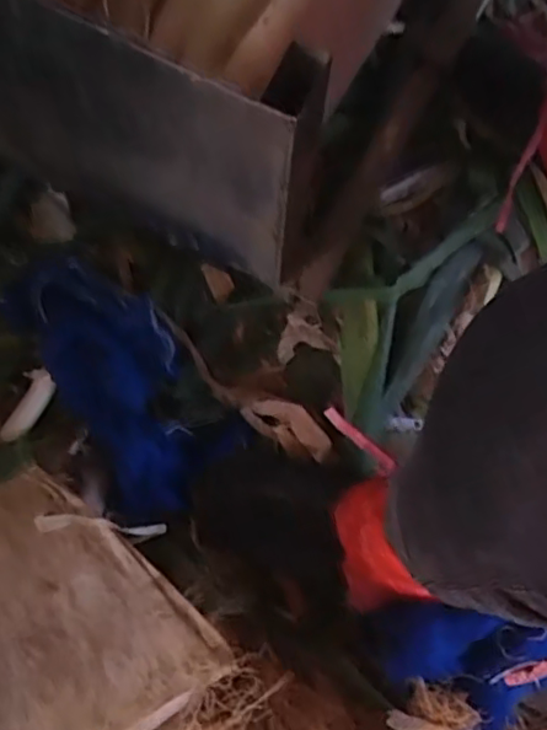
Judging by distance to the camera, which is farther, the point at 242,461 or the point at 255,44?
the point at 242,461

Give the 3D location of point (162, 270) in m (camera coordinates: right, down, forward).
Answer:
(-0.105, -0.087, 0.700)

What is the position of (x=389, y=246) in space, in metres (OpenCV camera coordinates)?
(0.110, -0.112, 0.719)

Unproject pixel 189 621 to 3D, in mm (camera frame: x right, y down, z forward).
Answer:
(-55, 170, 476)

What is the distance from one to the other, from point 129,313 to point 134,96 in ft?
1.00

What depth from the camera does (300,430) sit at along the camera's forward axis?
0.65 metres

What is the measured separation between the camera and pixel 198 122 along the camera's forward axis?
14.40 inches

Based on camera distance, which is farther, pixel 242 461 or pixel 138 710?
pixel 242 461

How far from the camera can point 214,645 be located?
44.2 centimetres

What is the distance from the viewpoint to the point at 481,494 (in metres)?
0.24

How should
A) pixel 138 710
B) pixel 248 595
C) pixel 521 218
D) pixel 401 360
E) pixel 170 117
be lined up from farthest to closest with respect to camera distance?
1. pixel 521 218
2. pixel 401 360
3. pixel 248 595
4. pixel 138 710
5. pixel 170 117

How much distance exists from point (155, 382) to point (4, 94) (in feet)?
0.93

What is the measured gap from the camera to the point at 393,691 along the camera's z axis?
21.79 inches

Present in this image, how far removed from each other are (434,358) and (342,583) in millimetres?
231

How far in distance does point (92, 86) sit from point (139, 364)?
0.30m

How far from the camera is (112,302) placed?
651 millimetres

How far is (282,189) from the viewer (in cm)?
38.0

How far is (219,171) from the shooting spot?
396mm

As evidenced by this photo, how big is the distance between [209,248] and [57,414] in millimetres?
227

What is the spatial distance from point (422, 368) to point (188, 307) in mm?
226

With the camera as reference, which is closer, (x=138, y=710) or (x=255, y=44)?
(x=255, y=44)

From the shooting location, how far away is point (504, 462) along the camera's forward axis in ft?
0.77

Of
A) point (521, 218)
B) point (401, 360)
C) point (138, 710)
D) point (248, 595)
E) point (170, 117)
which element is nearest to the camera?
point (170, 117)
